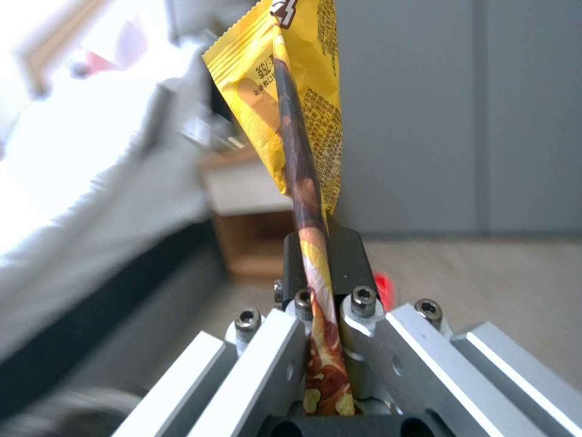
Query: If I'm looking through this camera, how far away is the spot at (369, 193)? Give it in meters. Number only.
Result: 1.147
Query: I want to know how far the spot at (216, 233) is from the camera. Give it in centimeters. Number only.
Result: 126.6
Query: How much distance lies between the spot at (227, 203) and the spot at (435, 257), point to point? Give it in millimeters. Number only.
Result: 768
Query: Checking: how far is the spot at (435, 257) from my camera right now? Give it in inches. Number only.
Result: 40.8
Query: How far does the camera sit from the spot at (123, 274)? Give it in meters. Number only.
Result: 0.916
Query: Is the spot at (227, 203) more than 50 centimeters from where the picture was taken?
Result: Yes.
